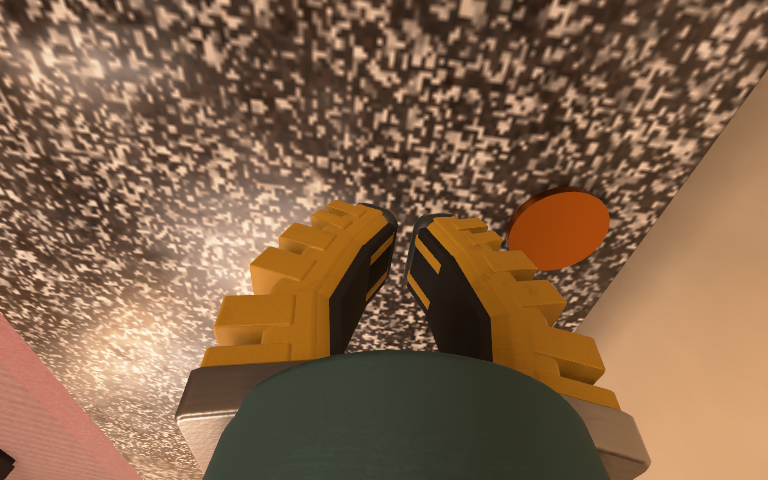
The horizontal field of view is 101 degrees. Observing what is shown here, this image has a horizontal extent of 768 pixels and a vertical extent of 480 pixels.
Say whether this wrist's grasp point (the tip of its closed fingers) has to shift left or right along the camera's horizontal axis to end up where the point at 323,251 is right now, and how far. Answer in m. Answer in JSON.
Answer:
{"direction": "left", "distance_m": 0.023}

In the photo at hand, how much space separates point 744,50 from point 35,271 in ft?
1.784

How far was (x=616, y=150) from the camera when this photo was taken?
20.5 cm

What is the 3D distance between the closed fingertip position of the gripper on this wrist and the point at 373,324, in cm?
21.0

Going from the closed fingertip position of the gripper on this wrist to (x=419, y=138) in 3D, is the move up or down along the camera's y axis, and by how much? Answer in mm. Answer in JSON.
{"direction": "up", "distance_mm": 73}

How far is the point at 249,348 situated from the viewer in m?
0.061

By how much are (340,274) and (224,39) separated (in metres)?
0.172

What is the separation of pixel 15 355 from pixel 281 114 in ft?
9.911

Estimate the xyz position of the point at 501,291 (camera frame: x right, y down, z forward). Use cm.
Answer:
(3.1, 1.4, 8.4)

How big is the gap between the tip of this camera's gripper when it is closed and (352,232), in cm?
2.7

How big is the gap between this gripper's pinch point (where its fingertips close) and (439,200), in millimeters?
123

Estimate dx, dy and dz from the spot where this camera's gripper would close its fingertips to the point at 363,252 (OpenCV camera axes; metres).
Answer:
(-0.012, -0.003, -0.024)

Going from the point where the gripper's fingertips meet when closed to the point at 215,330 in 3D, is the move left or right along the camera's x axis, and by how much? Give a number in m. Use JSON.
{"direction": "left", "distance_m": 0.041}

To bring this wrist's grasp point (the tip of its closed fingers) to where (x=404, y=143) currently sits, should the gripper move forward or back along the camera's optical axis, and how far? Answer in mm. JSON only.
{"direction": "forward", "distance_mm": 90}

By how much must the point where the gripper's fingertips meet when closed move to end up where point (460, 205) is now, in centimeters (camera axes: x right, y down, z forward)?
(5.0, -3.2, 11.5)

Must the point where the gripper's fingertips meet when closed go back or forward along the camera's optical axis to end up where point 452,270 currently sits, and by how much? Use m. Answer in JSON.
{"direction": "back", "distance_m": 0.025}

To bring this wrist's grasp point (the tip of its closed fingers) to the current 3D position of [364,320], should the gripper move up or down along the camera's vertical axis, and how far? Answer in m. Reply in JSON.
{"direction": "down", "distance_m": 0.072}

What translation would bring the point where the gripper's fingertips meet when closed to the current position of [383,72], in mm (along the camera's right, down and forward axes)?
(-7, -104, 66)

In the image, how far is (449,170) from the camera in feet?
0.713

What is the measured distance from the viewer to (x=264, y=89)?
192 millimetres
